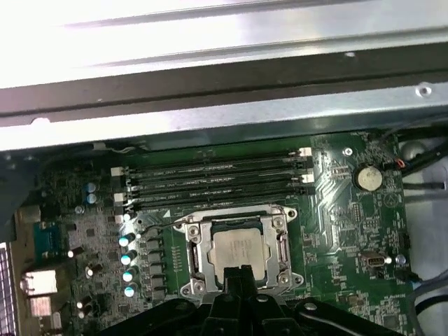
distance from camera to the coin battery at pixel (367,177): 8.8 in
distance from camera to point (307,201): 9.1 in
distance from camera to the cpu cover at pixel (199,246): 8.8 in
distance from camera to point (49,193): 9.0 in
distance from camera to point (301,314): 4.1 in
